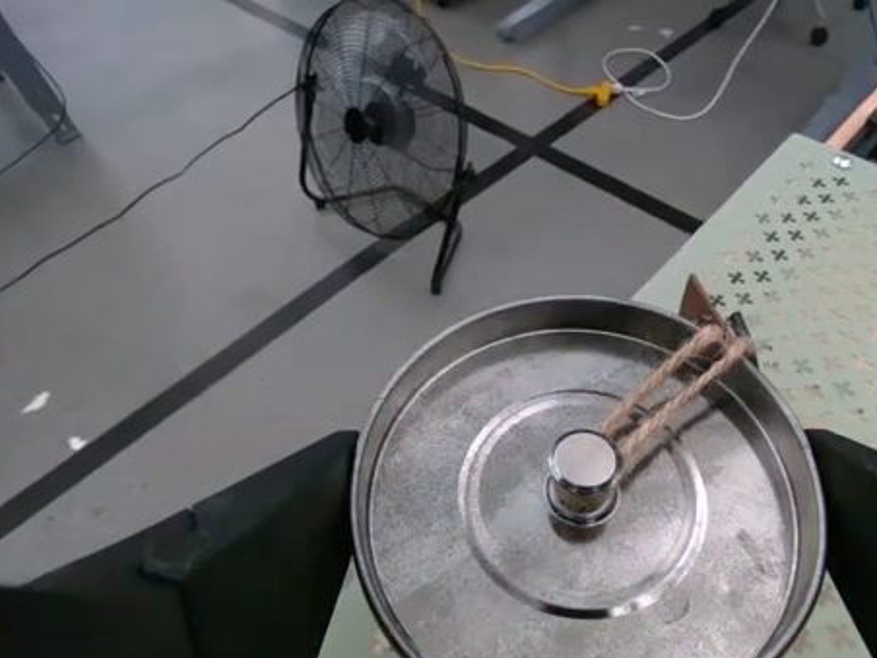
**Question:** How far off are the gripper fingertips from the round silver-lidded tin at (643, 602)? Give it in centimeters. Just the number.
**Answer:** 2.6

